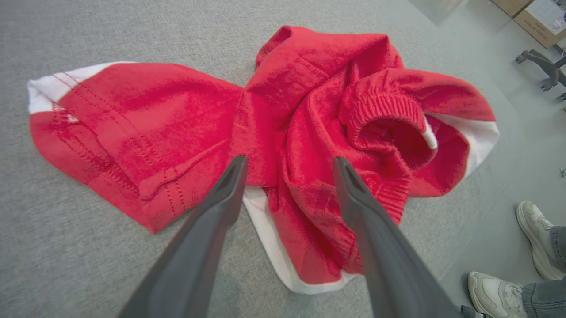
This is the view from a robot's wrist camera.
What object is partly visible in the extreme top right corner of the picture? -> A cardboard box
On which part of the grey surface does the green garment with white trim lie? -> The garment with white trim on the grey surface is red rather than green, and it lies across the middle of the view.
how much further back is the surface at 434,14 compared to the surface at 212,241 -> 1.504 metres
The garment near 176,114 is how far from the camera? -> 0.139 metres
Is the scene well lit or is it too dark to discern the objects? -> The scene is well lit, and the objects can be discerned clearly.
